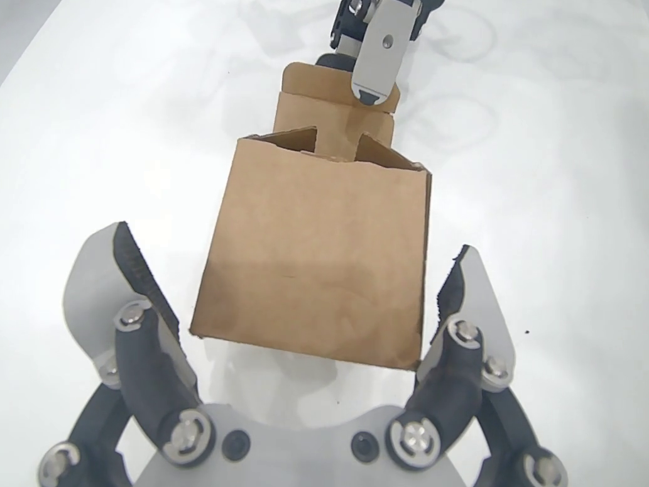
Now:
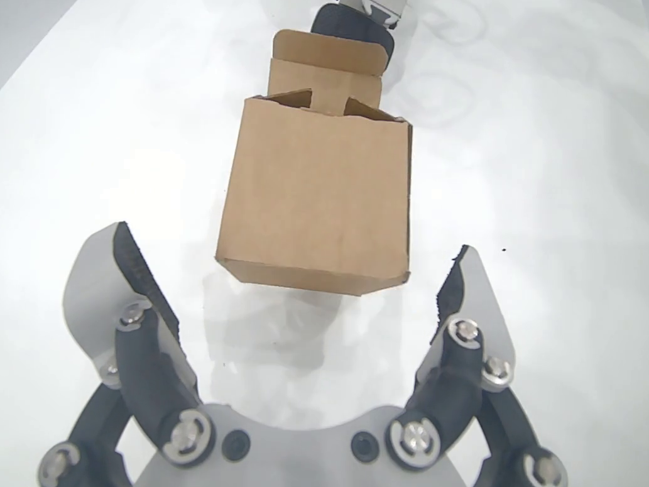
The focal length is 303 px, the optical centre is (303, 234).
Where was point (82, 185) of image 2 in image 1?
[27, 320]
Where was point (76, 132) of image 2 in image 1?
[14, 252]
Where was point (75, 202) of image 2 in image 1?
[22, 344]
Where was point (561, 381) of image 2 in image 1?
[601, 479]
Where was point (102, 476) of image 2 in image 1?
on the gripper
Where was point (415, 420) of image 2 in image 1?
on the gripper
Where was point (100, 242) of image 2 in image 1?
on the gripper
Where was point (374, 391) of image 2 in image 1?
out of view
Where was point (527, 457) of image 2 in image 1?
on the gripper
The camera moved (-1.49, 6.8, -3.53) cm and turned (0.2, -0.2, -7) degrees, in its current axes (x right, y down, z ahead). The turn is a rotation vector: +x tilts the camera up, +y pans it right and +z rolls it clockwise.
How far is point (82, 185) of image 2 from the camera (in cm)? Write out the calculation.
Match in image 1: (27, 320)
Lens distortion: too large to triangulate
Depth ~ 21.1 cm
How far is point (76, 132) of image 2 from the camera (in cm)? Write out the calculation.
Match in image 1: (14, 252)
Lens distortion: too large to triangulate
Depth ~ 22.5 cm
